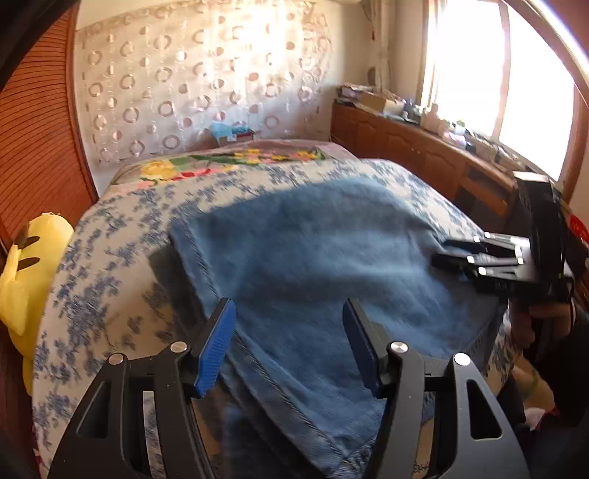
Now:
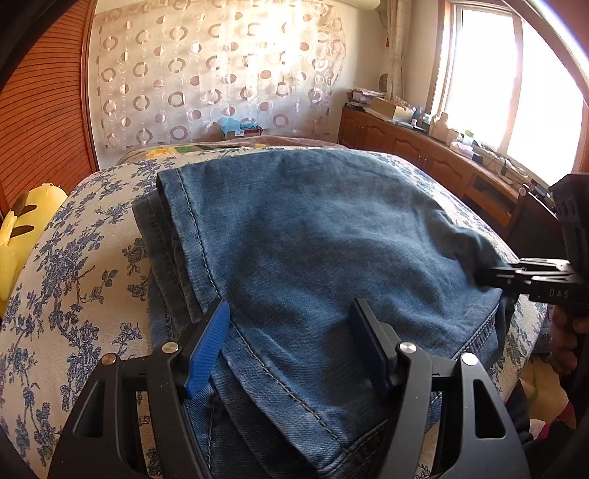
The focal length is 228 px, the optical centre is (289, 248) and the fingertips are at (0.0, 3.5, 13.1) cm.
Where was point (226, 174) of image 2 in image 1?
[230, 223]
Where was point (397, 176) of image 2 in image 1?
[391, 201]
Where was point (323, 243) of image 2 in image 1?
[324, 282]
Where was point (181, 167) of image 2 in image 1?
[186, 214]
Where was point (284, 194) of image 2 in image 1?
[286, 235]
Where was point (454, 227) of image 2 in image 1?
[443, 248]
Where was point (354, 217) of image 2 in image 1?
[351, 253]
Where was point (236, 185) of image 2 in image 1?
[240, 232]
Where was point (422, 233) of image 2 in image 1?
[415, 258]
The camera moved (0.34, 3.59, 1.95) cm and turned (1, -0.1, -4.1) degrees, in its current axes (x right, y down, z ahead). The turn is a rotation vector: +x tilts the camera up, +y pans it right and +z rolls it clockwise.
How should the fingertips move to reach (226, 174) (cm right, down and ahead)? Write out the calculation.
Same point in image 1: (230, 223)
Lens distortion: too large to triangulate
Estimated depth ~ 15.2 cm
Right of the camera ~ -4.5 cm
Down from the camera ~ -5.3 cm
Offset = (right, down, depth) - fingertips = (-4.5, -5.3, 15.2) - (0.0, 3.5, 13.1) = (-4.5, -8.8, 2.1) cm
Between the fingers? no
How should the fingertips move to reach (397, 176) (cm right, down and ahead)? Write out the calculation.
Same point in image 1: (391, 201)
Lens distortion: too large to triangulate
Estimated depth ~ 21.6 cm
Right of the camera ~ 11.7 cm
Down from the camera ~ -7.8 cm
Offset = (right, down, depth) - fingertips = (11.7, -7.8, 21.6) - (0.0, 3.5, 13.1) = (11.7, -11.3, 8.5) cm
Between the fingers? no
